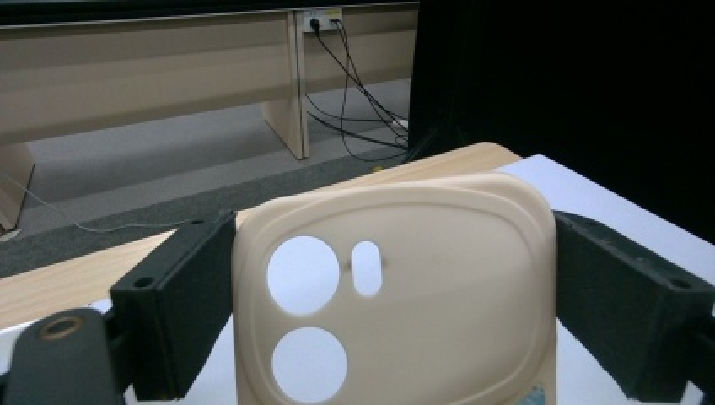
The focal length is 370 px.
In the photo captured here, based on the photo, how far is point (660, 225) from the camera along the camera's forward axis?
0.421 meters

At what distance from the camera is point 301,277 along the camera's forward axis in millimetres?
360

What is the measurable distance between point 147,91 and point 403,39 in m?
1.128

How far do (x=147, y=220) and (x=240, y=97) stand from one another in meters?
0.632

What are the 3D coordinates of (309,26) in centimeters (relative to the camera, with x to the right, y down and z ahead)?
(-19.1, -71.0, 146.3)

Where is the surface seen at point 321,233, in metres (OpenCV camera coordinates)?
(-0.009, 0.007, 0.089)

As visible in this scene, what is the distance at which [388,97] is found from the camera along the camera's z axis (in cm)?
240.9

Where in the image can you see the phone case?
(397,296)

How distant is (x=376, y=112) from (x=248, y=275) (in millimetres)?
2193

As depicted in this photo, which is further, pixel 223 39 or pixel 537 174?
pixel 223 39

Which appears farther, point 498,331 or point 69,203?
point 69,203

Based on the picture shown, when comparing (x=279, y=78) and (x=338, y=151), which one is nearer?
(x=279, y=78)

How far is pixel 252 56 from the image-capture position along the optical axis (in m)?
1.477

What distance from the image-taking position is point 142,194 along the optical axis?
1.598 m

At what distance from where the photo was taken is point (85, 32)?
3.954 feet

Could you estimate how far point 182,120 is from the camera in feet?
7.266

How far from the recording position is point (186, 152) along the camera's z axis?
1.907m

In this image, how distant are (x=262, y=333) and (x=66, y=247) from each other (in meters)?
1.626
